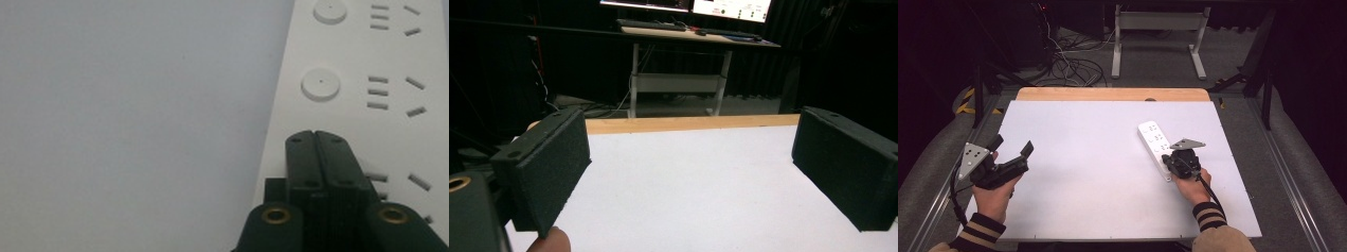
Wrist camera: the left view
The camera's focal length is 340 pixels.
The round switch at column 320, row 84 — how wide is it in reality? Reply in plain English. The breadth of the round switch at column 320, row 84 is about 1.4 centimeters.
